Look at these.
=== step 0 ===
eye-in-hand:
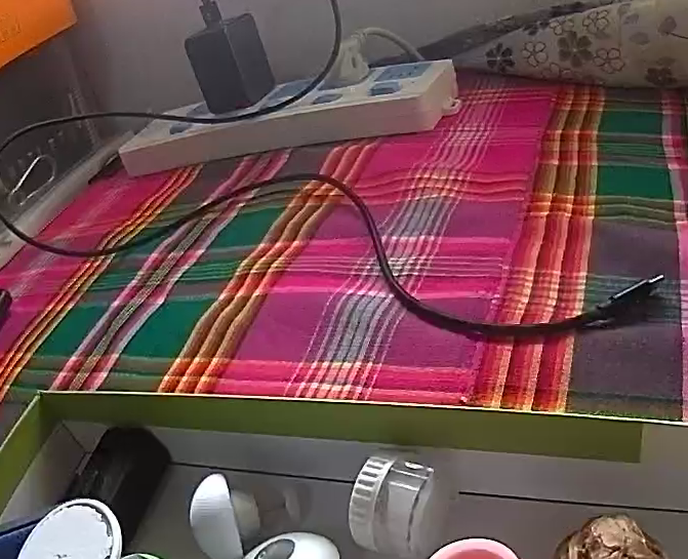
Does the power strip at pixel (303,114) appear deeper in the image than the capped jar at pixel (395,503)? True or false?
True.

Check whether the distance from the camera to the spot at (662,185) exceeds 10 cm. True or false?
True.

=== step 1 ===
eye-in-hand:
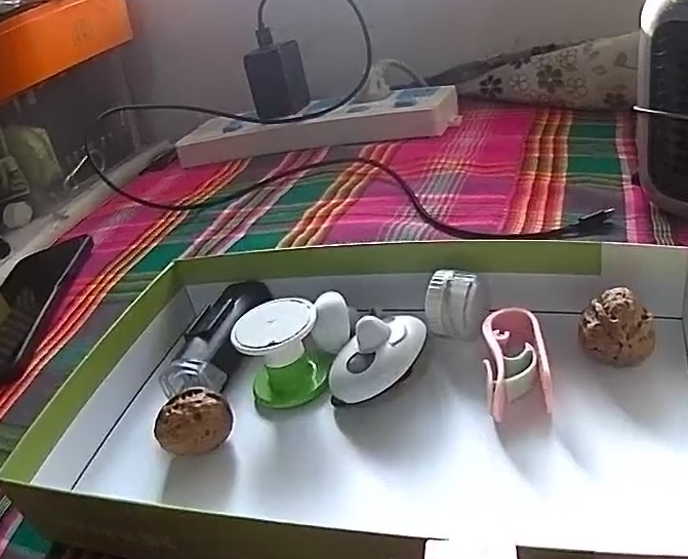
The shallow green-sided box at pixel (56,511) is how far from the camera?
19.1 cm.

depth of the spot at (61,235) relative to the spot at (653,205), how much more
23.1 cm.

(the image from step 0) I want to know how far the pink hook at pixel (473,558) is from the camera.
10.6 cm.

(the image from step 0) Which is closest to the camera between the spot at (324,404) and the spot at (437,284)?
The spot at (324,404).

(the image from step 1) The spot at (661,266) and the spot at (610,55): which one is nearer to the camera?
The spot at (661,266).

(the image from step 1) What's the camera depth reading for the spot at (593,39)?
52.4 cm.

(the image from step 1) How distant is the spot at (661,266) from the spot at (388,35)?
44.8 cm.

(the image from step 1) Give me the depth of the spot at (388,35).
59.8 cm.

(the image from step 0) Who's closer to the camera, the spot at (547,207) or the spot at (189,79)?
The spot at (547,207).

